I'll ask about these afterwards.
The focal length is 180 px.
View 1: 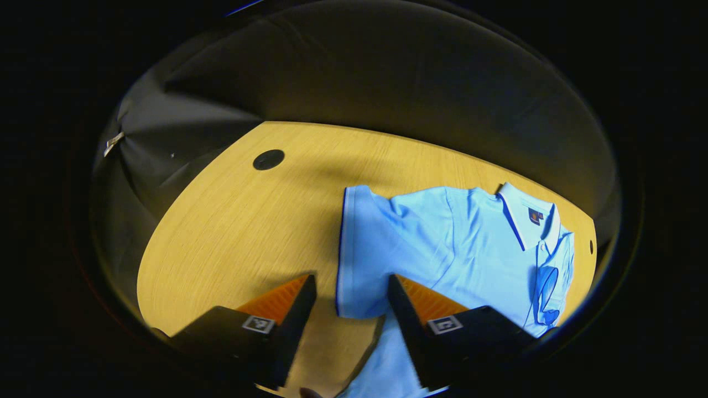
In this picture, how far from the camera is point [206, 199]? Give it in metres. approximately 0.201m
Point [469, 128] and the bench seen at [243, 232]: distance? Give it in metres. approximately 0.349m
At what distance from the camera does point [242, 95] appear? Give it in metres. approximately 0.237m
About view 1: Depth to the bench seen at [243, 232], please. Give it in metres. approximately 0.173m
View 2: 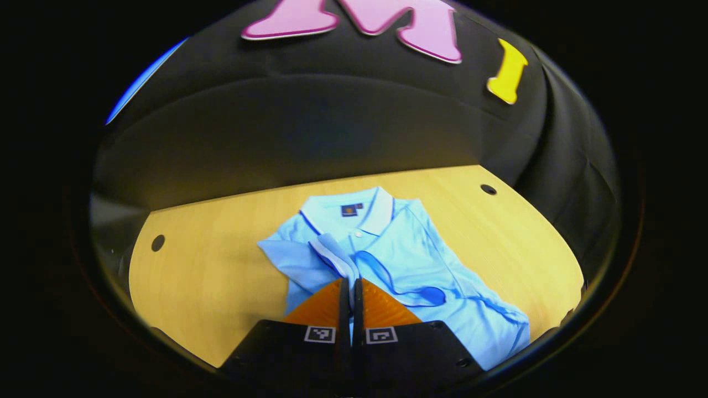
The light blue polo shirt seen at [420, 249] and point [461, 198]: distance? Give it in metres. approximately 0.209m
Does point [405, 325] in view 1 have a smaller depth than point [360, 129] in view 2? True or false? true
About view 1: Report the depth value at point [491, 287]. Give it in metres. approximately 0.132m
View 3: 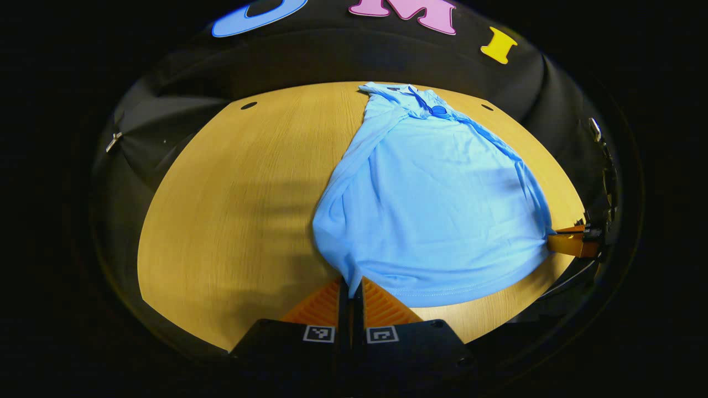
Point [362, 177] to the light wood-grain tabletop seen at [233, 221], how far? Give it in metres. approximately 0.168m
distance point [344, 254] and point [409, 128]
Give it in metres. approximately 0.248m
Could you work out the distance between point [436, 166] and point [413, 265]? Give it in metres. approximately 0.152m
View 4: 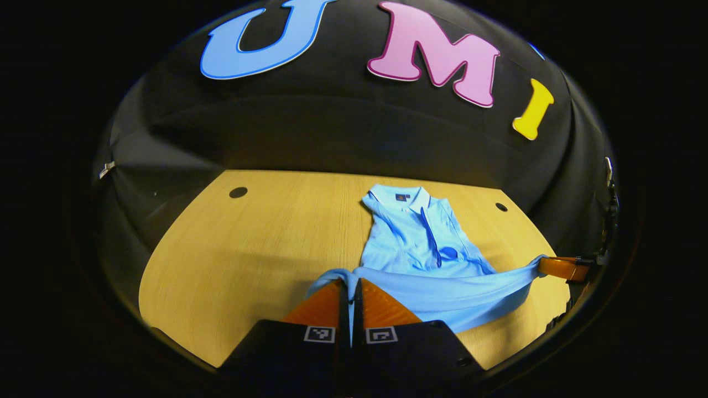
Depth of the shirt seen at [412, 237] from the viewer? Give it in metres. approximately 0.312m
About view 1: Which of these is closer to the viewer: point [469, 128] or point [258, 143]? point [469, 128]
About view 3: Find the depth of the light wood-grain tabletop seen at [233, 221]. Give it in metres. approximately 0.176m
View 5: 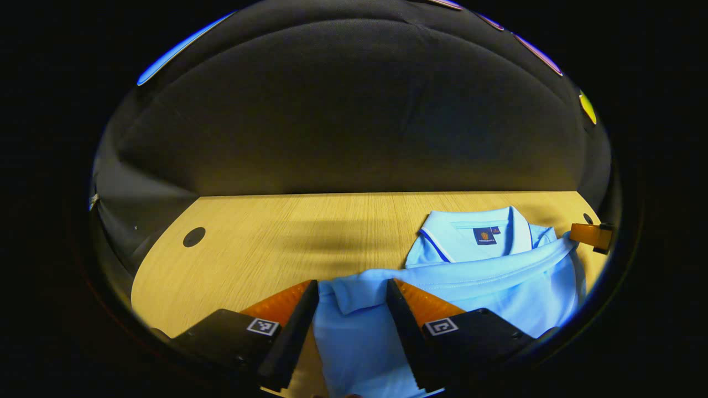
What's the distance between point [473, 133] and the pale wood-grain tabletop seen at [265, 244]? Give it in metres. approximately 0.310m
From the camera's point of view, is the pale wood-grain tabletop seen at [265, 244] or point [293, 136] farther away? the pale wood-grain tabletop seen at [265, 244]
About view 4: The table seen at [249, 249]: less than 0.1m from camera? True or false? false
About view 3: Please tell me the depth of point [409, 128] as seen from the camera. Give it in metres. approximately 0.265m
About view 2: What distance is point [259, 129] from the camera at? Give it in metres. approximately 0.230m
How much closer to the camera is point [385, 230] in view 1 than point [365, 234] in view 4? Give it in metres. 0.171m
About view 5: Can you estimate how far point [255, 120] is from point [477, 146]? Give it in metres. approximately 0.271m
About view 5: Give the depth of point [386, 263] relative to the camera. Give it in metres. approximately 0.185m
